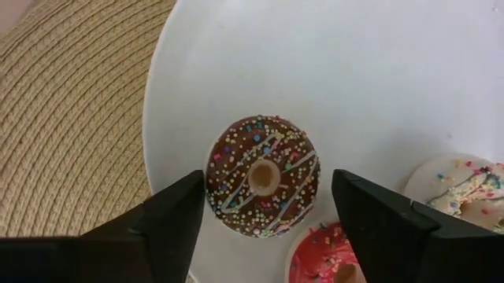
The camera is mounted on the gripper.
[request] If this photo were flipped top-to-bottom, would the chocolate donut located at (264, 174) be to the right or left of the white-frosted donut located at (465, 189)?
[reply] left
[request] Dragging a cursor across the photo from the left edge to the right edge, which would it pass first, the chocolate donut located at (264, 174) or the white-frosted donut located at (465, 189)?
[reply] the chocolate donut
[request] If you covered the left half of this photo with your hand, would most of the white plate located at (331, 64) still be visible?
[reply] yes
